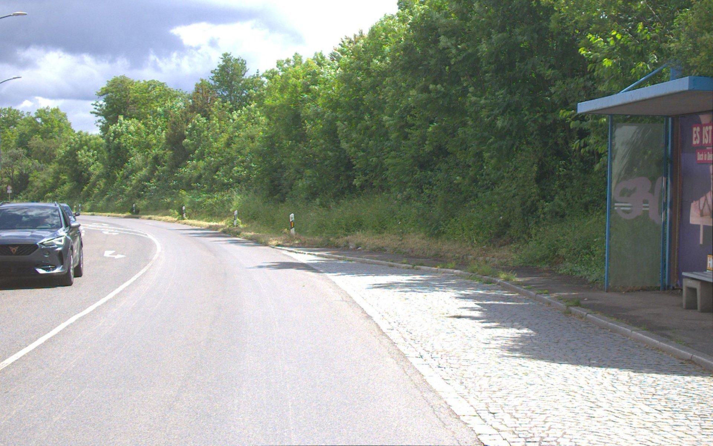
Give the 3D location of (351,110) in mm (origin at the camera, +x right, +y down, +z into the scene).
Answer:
(-76, -3861, 45736)

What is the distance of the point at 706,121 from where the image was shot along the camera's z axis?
18.5m

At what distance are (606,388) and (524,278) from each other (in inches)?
470

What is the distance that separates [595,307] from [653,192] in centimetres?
295

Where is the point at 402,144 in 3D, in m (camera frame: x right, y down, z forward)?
(1.55, -2.37, 41.04)

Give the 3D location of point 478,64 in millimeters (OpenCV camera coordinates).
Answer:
(2922, -3594, 29893)

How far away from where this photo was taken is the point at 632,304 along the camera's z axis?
1750 cm

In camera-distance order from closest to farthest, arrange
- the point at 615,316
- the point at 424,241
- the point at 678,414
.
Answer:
the point at 678,414 → the point at 615,316 → the point at 424,241

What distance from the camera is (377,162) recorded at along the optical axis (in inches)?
1767

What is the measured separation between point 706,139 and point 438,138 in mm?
14554

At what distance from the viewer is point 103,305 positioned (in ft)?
61.5

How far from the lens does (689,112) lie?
18.1 metres

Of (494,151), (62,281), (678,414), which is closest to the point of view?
(678,414)

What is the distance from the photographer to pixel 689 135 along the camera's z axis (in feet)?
62.9

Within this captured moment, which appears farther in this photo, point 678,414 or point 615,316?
point 615,316

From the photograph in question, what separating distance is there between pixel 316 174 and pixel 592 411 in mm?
46263

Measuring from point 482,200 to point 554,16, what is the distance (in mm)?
8031

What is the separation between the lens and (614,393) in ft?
34.1

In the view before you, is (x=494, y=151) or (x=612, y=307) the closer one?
(x=612, y=307)

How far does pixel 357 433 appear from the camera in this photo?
8403 millimetres

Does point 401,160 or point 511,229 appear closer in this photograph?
point 511,229

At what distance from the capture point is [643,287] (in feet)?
64.0

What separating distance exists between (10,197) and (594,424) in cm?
640
